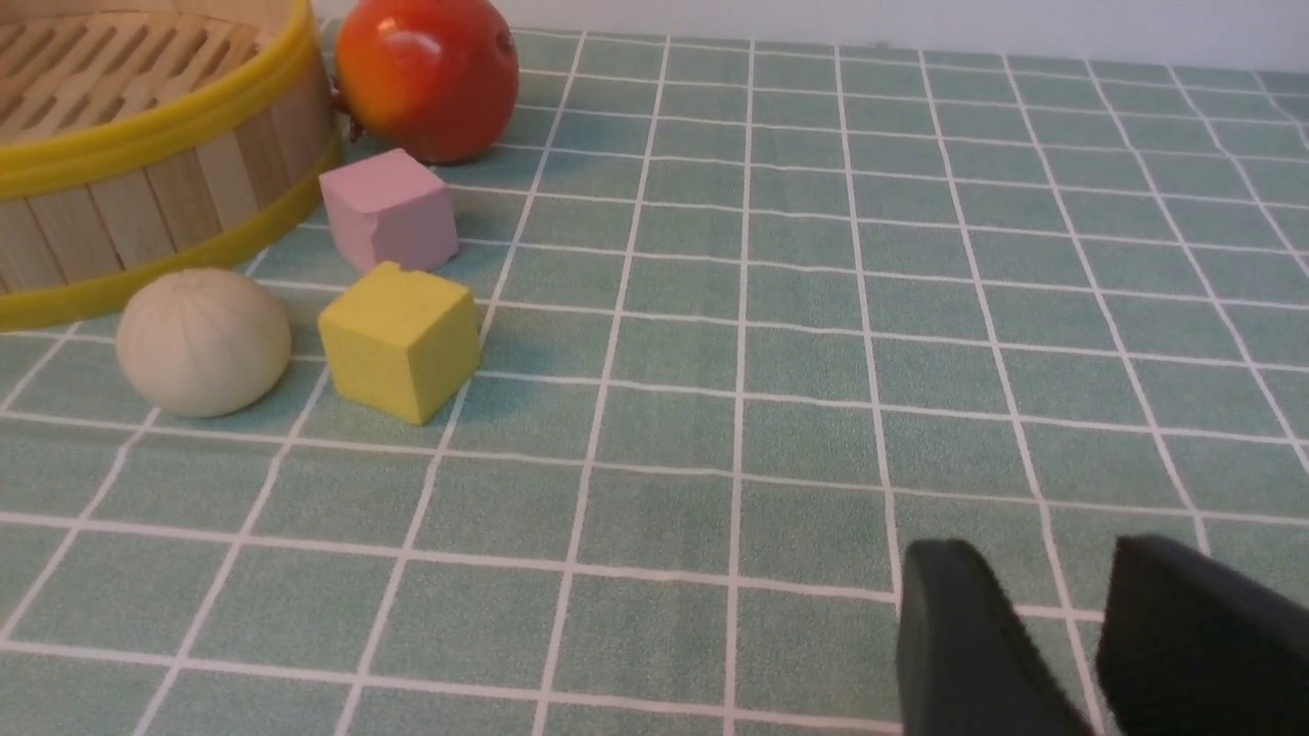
The yellow block located at (x=397, y=325) has a depth from the camera of twenty-nine centimetres.
Edge to edge, the yellow block located at (x=397, y=325) spans five centimetres.
